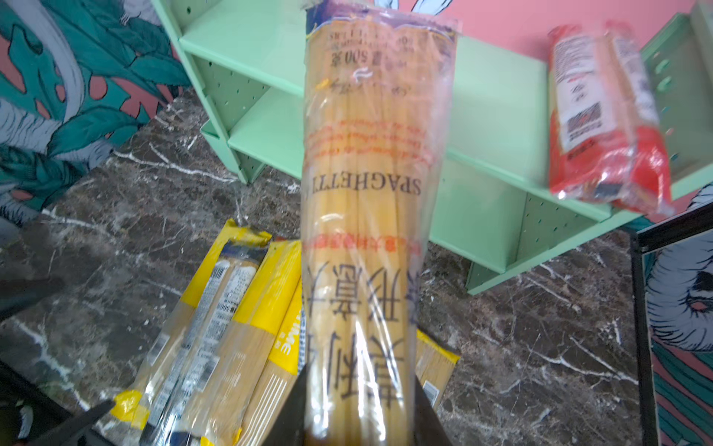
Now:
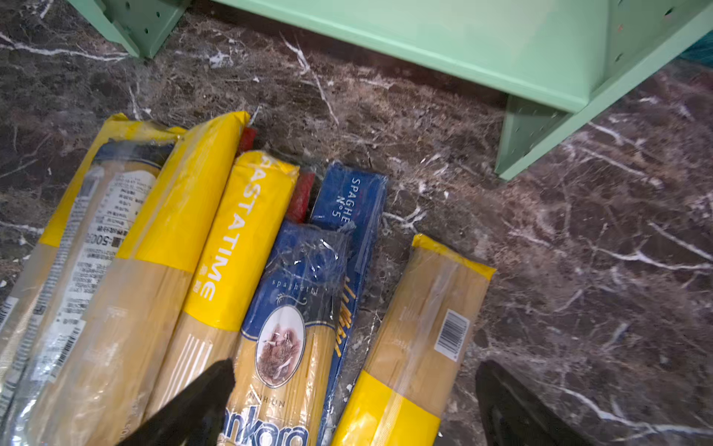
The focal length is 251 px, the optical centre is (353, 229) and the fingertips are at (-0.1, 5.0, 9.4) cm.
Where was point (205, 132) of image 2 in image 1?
[291, 249]
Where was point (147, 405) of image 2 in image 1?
[245, 414]
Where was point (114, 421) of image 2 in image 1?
[233, 419]
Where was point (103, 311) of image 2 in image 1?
[231, 353]
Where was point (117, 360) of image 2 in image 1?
[239, 383]
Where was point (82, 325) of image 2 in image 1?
[217, 360]
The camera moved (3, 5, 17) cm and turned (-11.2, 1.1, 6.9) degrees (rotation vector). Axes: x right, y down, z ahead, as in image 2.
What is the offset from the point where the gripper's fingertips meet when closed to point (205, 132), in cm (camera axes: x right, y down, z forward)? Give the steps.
Match in image 1: (291, 249)
Lens distortion: small
Without the rotation = (291, 249) rotated by (11.2, -1.1, -6.9) degrees = (286, 208)
Shift in x = 286 - 205 = 81 px
Pixels from centre = 286 - 353 = -67 px
Depth = (focal length · move right - pixels from centre · move ahead) / shift = (251 · 3 - (-67) · 17) / 81 = (753 - (-1139)) / 81 = 1892 / 81 = 23.4 cm
Right of the camera ≈ -13.9 cm
Down from the camera ≈ -8.5 cm
From the fingertips = (right, down, depth) - fingertips = (-13.9, -8.5, 23.4) - (-0.1, 5.0, 9.4) = (-13.8, -13.5, 14.0) cm
Between the fingers? no
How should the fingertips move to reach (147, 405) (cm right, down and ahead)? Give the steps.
Match in image 1: (245, 414)
Lens distortion: small
Without the rotation = (245, 414) rotated by (11.2, -1.1, -6.9) degrees = (270, 358)
Shift in x = 270 - 147 = 123 px
Pixels from centre = 270 - 353 = -83 px
Depth = (focal length · move right - pixels from centre · move ahead) / shift = (251 · 3 - (-83) · 17) / 123 = (753 - (-1411)) / 123 = 2164 / 123 = 17.6 cm
Right of the camera ≈ -14.5 cm
Down from the camera ≈ 11.5 cm
From the fingertips = (right, down, depth) - fingertips = (-14.5, 11.5, 17.6) - (-0.1, 5.0, 9.4) = (-14.4, 6.5, 8.2) cm
Between the fingers? no
